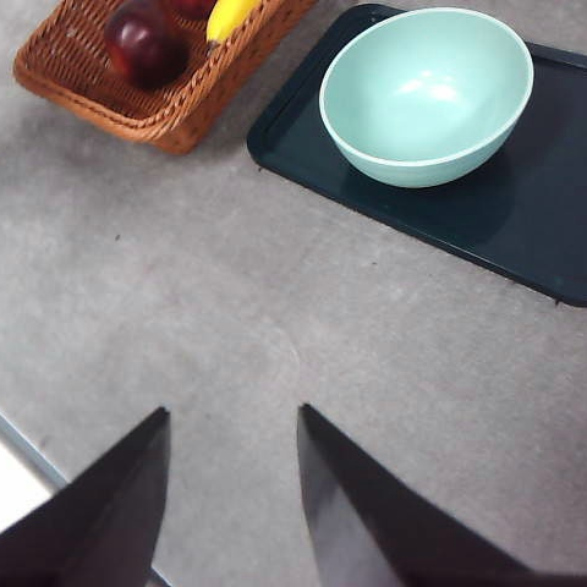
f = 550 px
**how much sideways and how much vertical for the gripper to target the plum @ 143,40
[A] right 69mm; up 99mm
[B] right 69mm; down 99mm
[C] left 69mm; up 99mm
[D] left 69mm; down 99mm**
[C] left 69mm; up 99mm

**How far in the gripper's pointing direction does the plum @ 143,40 lie beyond the fingertips?
[A] 375mm
[B] 636mm
[C] 221mm
[D] 1080mm**
[A] 375mm

